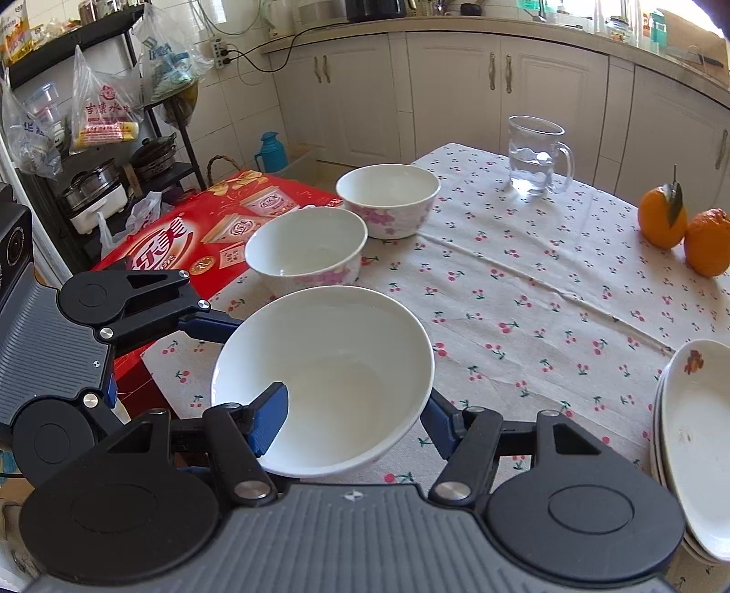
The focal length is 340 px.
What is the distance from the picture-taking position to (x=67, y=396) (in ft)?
0.34

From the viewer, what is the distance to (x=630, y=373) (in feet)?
0.69

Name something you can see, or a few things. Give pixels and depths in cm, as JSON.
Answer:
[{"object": "cherry-print cloth", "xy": [547, 297], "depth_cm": 27.7}, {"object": "red box", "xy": [196, 228], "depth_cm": 50.8}, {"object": "large white bowl", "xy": [333, 365], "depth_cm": 17.8}]

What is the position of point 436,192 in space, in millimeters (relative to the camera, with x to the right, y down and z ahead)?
(83, -120, 316)

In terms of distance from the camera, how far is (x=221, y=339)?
0.18 meters

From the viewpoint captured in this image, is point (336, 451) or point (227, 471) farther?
point (336, 451)

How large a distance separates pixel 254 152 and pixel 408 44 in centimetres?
101.6

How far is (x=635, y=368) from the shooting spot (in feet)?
0.69

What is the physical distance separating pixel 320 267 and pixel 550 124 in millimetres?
378

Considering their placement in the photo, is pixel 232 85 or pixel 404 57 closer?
pixel 404 57

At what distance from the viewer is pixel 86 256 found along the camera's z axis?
1.00 meters

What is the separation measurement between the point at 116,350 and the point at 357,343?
125 mm

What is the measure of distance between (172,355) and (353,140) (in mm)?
1520

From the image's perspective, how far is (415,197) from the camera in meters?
0.37

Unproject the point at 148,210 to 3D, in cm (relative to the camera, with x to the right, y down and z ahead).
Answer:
(-60.6, -30.3, 84.3)

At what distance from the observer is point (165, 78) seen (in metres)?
0.80

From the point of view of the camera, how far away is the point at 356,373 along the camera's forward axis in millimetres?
176

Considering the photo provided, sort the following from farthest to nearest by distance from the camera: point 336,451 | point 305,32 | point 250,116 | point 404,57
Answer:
point 250,116 > point 305,32 > point 404,57 > point 336,451
